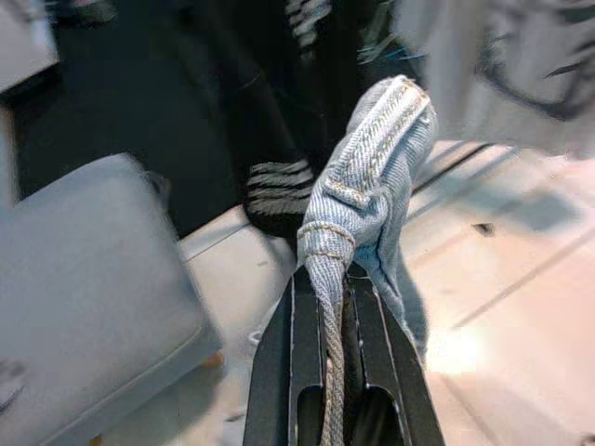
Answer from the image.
Prompt: Depth-wise, which is further back, the spot at pixel x=396, y=299 or the spot at pixel x=524, y=86? Use a full sentence.
Response: Of the spot at pixel x=396, y=299 and the spot at pixel x=524, y=86, the more distant from the viewpoint is the spot at pixel x=524, y=86.

Prompt: Depth-wise, which is further back, the spot at pixel x=87, y=282 or the spot at pixel x=362, y=226? Use a full sentence.
Response: Of the spot at pixel x=87, y=282 and the spot at pixel x=362, y=226, the more distant from the viewpoint is the spot at pixel x=87, y=282.

Prompt: Depth-wise, which is further back, the spot at pixel x=342, y=216 or the spot at pixel x=458, y=124? Use a full sentence.
Response: Of the spot at pixel x=342, y=216 and the spot at pixel x=458, y=124, the more distant from the viewpoint is the spot at pixel x=458, y=124.

Prompt: Estimate the distance between the camera and the spot at pixel x=440, y=276. No need to be exact. Answer in a sentence.
Response: The distance from the camera to the spot at pixel x=440, y=276 comes out to 91 cm.

Prompt: how far is the spot at pixel x=396, y=299 from the spot at pixel x=342, y=216 in real life
No need to be exact. Use a full sentence.
Response: The spot at pixel x=396, y=299 lies at a distance from the spot at pixel x=342, y=216 of about 4 cm.

